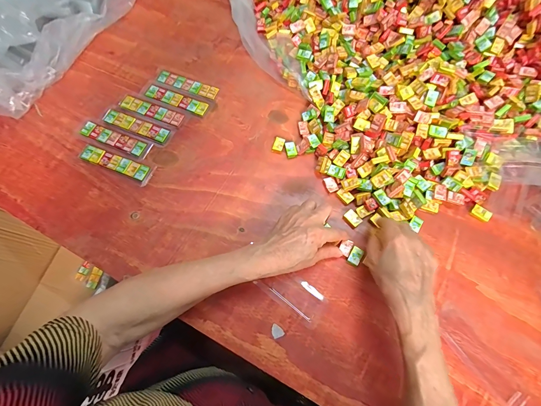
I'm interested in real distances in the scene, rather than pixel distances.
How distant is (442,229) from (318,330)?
9.54 inches

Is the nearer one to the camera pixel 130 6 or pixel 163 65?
pixel 163 65

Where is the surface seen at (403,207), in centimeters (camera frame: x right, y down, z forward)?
(20.0, 0.7, 40.7)

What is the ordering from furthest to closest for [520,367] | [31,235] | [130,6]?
[31,235]
[130,6]
[520,367]

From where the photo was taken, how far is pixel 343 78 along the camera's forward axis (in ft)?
1.573

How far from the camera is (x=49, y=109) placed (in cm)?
49.1

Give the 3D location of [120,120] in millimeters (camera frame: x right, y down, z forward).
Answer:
(-266, -146, 477)

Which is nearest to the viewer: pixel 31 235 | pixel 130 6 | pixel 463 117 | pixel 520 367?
pixel 520 367

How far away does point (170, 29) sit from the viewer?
0.562m

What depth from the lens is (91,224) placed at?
41.9 centimetres

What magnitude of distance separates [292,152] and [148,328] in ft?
1.051

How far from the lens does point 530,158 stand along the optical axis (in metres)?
0.435

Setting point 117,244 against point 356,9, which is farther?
point 356,9

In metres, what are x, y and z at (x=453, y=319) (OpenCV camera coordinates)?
(0.248, 0.158, 0.367)

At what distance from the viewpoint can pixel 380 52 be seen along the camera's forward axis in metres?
0.502

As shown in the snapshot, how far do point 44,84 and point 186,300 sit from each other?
19.83 inches

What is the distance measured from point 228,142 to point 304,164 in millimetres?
137

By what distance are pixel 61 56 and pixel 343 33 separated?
0.544 meters

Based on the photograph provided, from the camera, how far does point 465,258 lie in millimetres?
395

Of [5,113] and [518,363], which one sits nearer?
[518,363]

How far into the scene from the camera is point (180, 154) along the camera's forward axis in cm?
46.2

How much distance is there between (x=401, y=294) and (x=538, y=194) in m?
0.314

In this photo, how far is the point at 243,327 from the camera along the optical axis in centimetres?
36.6
